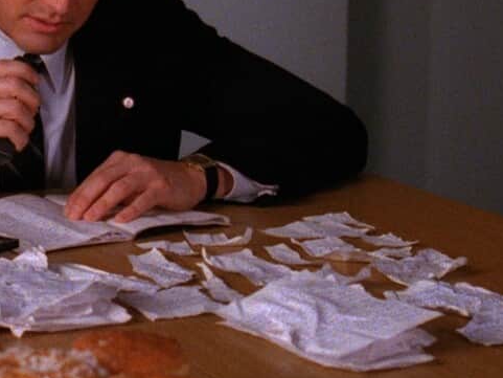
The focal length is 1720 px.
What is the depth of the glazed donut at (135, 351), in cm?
139.8
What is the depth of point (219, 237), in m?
2.111
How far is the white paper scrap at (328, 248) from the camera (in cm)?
207.0
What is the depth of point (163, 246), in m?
2.092
